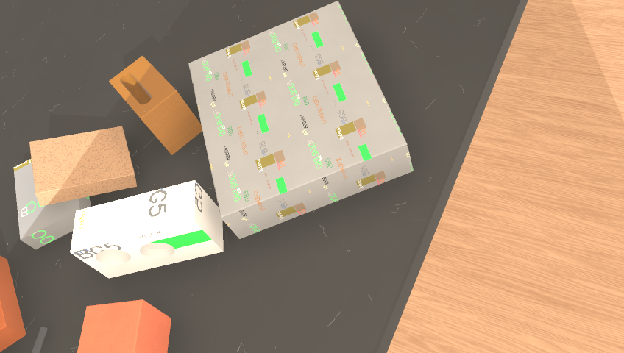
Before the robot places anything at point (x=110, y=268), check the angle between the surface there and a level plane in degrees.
89°

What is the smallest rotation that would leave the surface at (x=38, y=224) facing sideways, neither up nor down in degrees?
90°

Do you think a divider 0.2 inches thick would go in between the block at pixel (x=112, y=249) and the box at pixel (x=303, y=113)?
yes

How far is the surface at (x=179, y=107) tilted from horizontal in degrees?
90°

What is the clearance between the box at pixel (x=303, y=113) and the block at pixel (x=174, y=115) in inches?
0.4 inches

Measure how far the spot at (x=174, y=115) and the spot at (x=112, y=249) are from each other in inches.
4.9 inches

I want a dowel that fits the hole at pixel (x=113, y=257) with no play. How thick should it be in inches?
1.0 inches

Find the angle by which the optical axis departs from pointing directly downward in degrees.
35°

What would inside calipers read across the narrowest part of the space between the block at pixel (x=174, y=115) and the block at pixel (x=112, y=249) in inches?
2.8 inches

